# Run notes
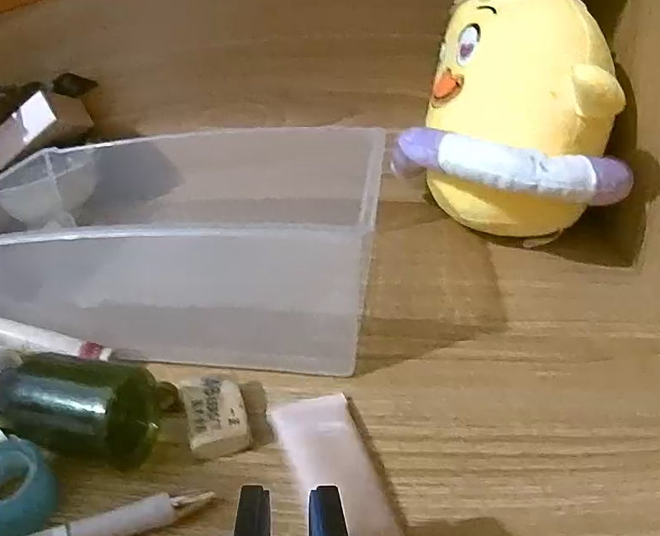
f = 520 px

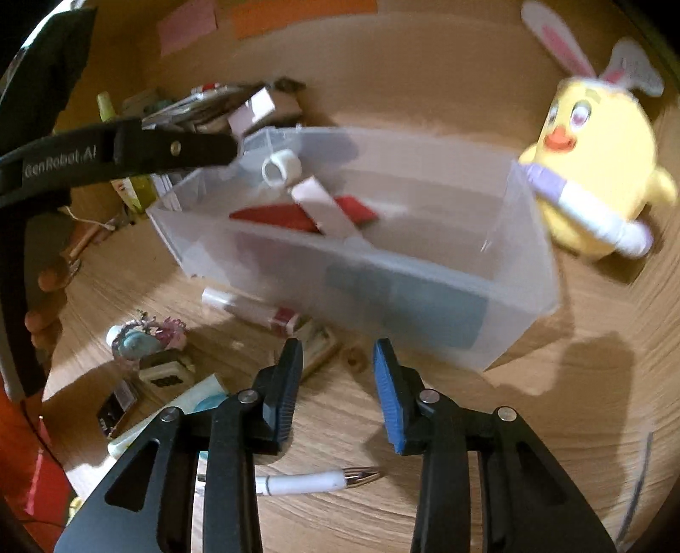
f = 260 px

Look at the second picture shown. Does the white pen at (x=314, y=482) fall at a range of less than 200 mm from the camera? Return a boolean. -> true
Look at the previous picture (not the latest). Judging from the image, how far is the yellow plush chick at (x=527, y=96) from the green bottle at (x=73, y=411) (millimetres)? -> ~277 mm
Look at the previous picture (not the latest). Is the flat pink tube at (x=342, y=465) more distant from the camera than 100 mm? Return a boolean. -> true
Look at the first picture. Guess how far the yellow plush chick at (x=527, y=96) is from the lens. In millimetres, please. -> ~274 mm
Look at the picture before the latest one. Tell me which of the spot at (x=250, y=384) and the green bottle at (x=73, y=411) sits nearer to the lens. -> the green bottle at (x=73, y=411)
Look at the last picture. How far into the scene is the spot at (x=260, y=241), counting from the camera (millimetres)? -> ~127 mm
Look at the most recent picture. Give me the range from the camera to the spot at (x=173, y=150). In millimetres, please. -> ~86 mm
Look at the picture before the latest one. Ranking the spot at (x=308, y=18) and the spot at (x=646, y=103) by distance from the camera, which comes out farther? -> the spot at (x=308, y=18)
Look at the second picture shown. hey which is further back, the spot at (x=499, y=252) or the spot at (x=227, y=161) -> the spot at (x=499, y=252)
